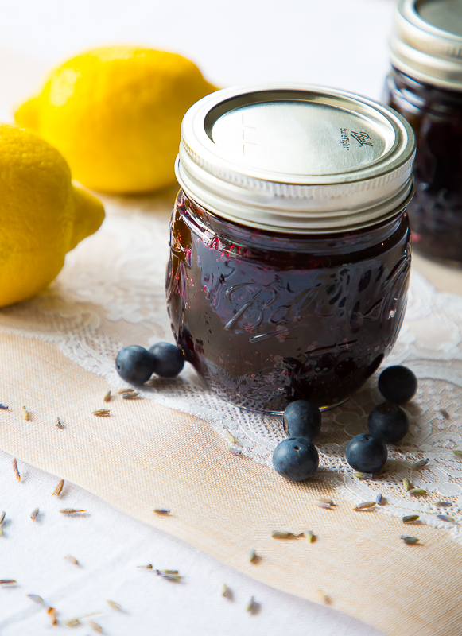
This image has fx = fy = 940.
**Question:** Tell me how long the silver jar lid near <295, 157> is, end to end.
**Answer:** 69 mm

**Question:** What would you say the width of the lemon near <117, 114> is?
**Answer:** 60 mm

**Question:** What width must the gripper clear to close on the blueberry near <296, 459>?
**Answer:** 14 mm

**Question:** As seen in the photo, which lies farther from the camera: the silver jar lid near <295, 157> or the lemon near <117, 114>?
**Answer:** The lemon

